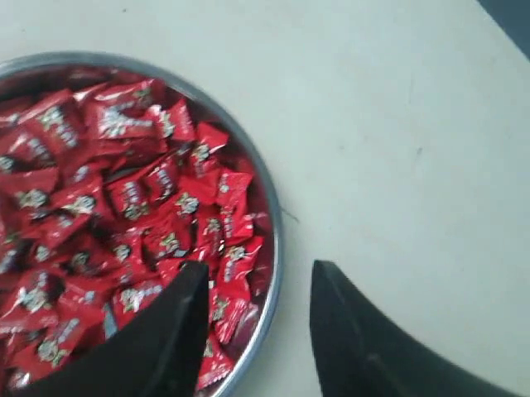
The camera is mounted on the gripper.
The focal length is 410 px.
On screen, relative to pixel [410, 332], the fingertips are higher.
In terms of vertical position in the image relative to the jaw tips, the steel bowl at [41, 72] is further up.
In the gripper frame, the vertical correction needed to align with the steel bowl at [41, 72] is 48 mm up.
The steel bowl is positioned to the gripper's left.
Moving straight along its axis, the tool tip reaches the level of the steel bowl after 143 mm.
